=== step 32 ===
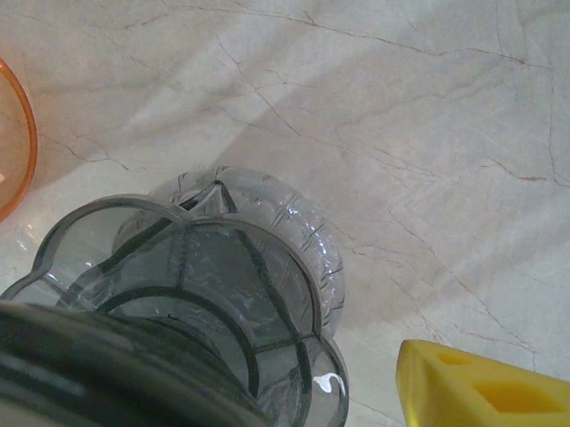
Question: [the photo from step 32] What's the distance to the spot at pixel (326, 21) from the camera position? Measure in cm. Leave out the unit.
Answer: 17.9

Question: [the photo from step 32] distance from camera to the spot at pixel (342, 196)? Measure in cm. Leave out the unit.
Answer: 19.2

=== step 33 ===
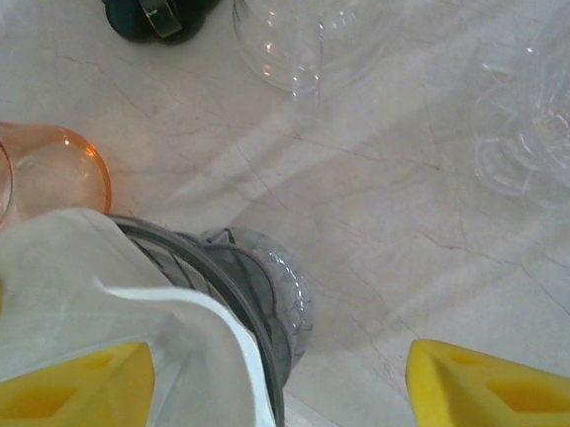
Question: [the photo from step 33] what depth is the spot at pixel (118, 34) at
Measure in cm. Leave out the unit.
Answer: 28.9

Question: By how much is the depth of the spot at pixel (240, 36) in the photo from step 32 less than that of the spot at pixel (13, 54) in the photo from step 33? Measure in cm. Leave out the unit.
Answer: 11.5

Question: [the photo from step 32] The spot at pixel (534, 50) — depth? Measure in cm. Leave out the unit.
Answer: 17.8

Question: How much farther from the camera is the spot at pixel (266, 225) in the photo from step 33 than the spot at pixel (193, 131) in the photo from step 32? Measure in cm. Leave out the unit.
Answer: 8.5

